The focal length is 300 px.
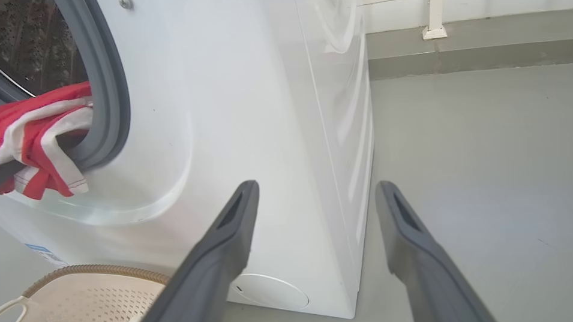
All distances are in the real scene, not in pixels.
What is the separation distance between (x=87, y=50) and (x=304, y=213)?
0.660 ft

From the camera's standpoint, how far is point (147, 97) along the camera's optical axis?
0.752ft

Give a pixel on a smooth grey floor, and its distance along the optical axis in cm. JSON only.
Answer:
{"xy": [524, 166], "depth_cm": 50.5}

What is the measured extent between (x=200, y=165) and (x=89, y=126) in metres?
0.146

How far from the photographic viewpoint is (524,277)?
1.263ft

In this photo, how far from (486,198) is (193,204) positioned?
0.476 meters

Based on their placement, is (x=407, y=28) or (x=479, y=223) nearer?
(x=479, y=223)

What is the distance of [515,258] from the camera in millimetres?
405

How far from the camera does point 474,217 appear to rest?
0.468m

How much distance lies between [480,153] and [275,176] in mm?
512

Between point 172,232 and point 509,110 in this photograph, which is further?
point 509,110

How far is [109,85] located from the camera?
229 mm

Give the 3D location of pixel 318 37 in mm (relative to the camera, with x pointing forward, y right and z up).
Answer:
(220, 25, 95)

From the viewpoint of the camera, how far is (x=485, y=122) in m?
0.608

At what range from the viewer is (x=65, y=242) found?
0.449 m

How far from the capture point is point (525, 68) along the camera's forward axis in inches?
27.51

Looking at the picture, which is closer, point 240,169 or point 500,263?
point 240,169

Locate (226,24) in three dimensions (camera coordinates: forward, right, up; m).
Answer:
(0.152, -0.031, 0.071)
